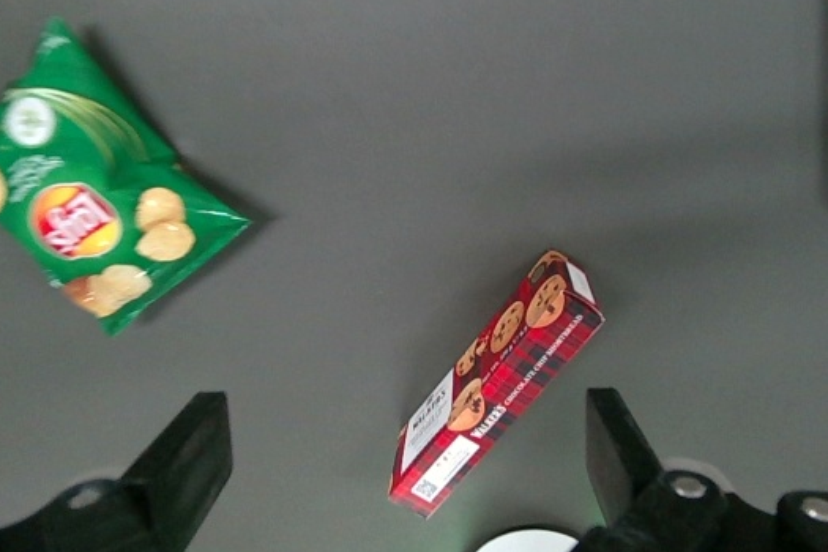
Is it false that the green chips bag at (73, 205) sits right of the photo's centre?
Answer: Yes
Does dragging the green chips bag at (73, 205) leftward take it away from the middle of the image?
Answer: Yes
